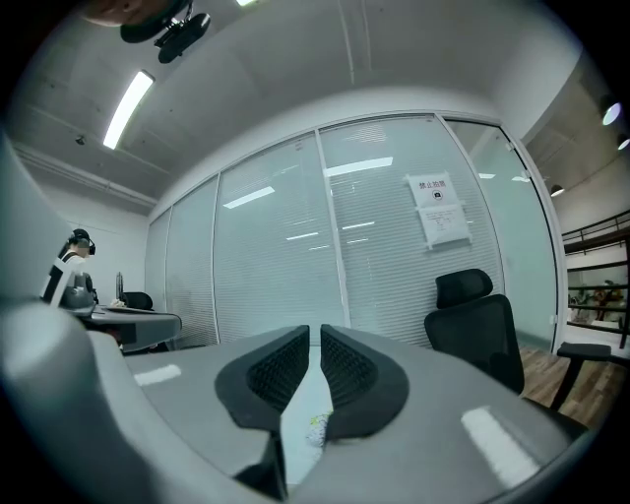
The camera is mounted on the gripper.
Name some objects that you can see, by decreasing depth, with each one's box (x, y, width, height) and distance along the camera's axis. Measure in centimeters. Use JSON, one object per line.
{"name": "ceiling light", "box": [223, 186, 52, 23], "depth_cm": 116.5}
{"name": "ceiling light", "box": [324, 157, 69, 20], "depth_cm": 96.2}
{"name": "white paper sign", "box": [407, 172, 65, 77], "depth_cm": 77.7}

